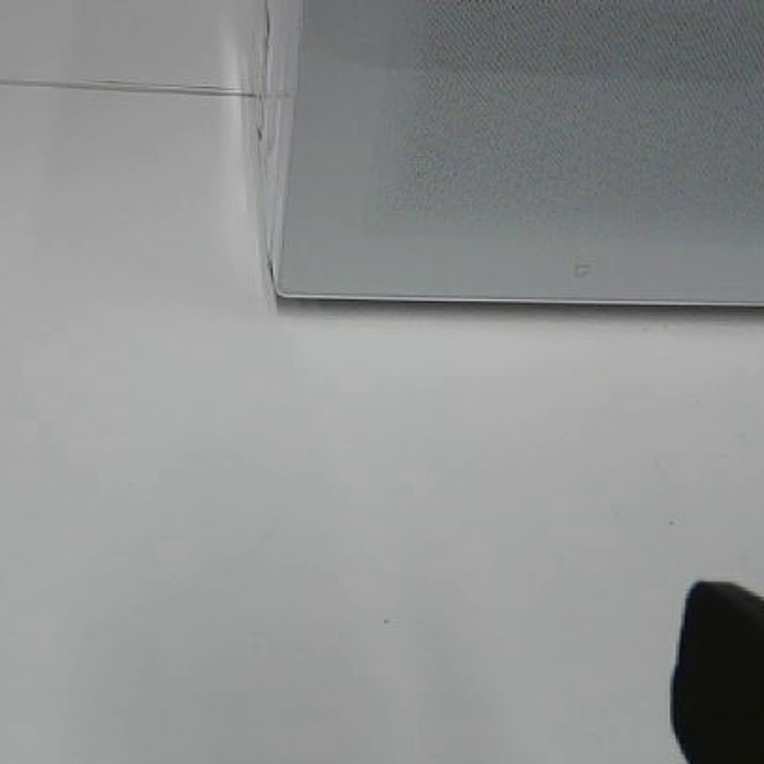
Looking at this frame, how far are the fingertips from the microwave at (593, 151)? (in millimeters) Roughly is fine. 414
